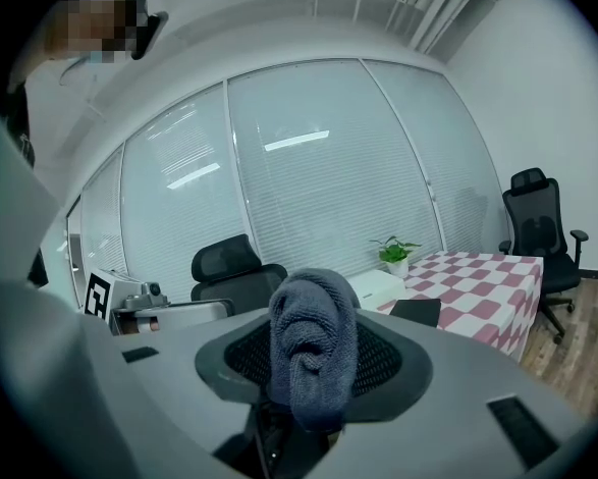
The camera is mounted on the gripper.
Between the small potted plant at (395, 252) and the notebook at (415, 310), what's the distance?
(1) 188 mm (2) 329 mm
(2)
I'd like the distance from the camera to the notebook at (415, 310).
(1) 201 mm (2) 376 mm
(2)
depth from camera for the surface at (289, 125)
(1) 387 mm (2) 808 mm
(2)
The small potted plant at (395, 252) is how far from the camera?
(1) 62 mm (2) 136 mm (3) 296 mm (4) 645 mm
(4)
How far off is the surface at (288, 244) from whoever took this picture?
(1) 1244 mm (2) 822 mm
(2)
